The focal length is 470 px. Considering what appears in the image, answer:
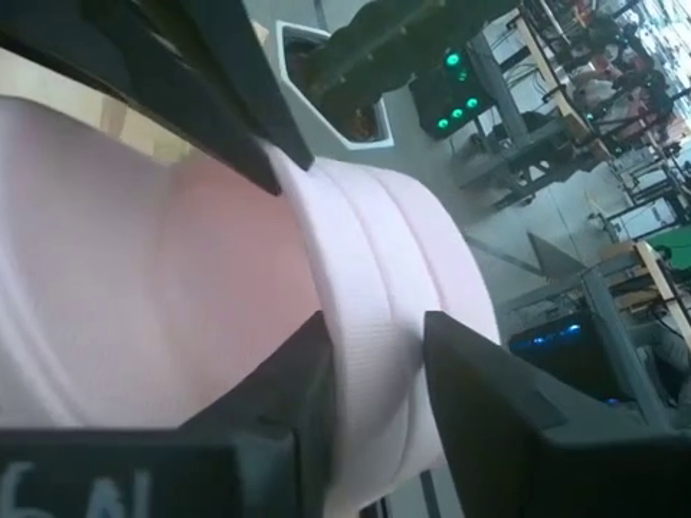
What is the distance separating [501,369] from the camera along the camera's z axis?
0.245 feet

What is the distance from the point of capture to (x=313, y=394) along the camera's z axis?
0.237 feet

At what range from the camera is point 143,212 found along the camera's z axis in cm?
12.3

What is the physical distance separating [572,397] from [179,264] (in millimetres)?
101

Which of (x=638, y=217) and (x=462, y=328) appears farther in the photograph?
(x=638, y=217)

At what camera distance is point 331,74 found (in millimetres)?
370

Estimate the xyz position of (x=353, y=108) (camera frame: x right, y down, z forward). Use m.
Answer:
(0.006, -0.126, 0.389)

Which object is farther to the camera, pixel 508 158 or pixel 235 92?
pixel 508 158

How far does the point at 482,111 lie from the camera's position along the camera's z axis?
2983 millimetres

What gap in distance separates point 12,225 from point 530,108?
330.5cm

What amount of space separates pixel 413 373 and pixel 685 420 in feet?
10.378

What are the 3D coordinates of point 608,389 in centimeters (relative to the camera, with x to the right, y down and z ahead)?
(136.8, 68.0, 248.1)

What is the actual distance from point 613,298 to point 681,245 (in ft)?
2.124

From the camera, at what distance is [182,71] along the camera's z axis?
0.087 metres

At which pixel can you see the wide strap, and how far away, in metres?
(370,288), 0.098 metres

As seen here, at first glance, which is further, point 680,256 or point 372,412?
point 680,256

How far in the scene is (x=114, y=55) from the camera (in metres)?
0.081

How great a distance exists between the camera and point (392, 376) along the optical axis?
98mm
